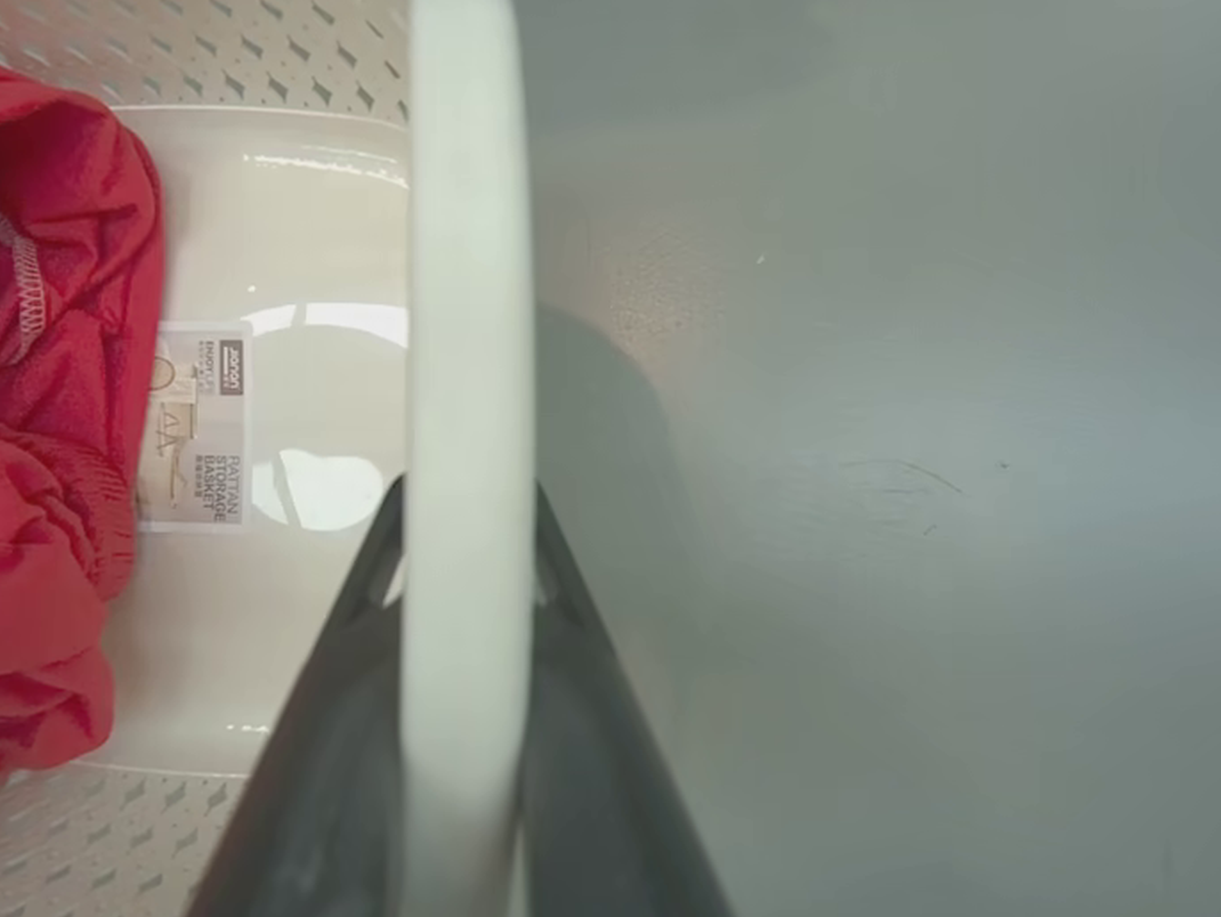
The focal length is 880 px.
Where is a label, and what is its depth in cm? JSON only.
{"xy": [196, 424], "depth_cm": 24.4}
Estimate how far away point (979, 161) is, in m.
0.22
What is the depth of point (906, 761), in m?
0.21
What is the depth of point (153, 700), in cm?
24.0
